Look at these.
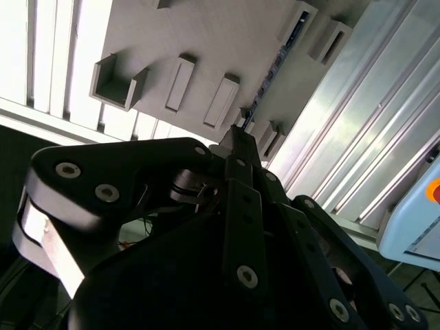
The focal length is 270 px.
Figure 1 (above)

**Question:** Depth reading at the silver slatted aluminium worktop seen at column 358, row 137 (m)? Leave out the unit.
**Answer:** 0.308

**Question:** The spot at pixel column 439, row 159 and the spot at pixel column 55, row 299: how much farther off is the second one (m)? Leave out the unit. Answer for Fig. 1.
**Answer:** 1.551

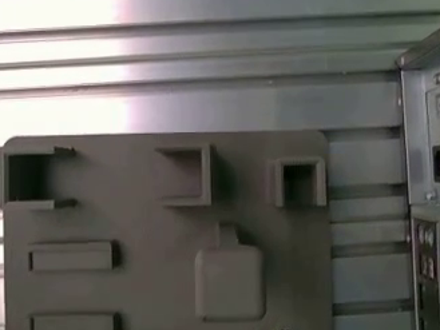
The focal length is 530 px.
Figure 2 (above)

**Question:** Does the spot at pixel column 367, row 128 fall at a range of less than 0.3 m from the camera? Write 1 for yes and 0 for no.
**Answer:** 0

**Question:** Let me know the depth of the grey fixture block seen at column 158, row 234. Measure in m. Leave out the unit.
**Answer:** 0.356

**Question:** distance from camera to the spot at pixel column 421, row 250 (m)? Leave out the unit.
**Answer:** 0.335

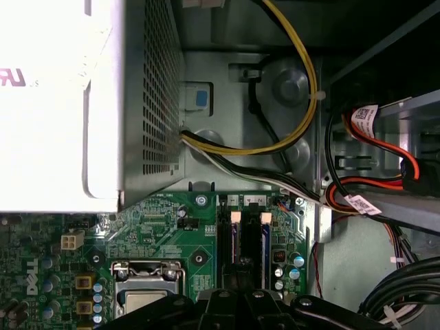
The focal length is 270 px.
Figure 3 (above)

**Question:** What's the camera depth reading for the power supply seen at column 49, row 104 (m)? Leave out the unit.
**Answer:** 0.058

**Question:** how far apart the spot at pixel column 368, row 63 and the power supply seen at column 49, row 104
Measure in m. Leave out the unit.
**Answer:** 0.168

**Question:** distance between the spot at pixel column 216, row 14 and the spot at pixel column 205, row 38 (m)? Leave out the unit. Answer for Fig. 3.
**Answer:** 0.036

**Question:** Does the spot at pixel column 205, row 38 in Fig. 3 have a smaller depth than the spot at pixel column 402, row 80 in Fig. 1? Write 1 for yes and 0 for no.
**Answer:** 1

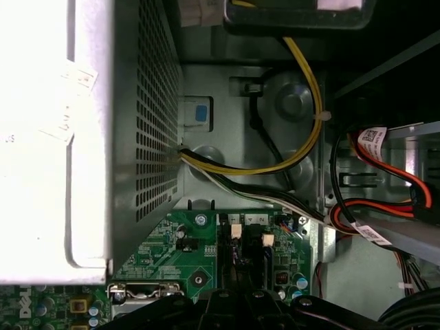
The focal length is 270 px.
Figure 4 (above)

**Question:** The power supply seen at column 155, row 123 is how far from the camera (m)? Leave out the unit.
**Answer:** 0.096

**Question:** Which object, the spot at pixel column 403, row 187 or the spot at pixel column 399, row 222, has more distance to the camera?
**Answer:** spot at pixel column 403, row 187

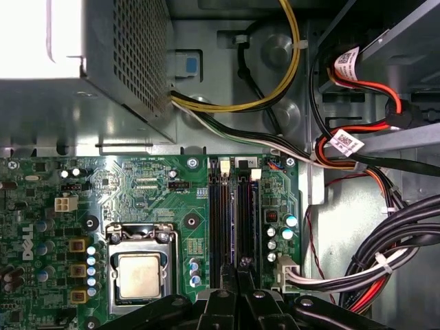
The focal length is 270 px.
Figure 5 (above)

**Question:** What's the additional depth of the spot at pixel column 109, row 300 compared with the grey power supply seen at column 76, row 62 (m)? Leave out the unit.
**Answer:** 0.133

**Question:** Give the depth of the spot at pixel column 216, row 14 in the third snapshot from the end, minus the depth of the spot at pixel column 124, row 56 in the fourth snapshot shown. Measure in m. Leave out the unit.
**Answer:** 0.091

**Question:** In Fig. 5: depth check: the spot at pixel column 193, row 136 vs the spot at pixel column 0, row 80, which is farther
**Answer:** spot at pixel column 193, row 136

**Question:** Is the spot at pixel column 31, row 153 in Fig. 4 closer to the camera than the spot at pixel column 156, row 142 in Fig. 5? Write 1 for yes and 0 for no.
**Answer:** 1

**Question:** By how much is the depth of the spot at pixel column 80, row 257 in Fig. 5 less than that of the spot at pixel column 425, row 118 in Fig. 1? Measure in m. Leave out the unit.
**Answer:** 0.094

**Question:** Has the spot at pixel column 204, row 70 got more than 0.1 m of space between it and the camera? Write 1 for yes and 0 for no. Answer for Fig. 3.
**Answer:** 1

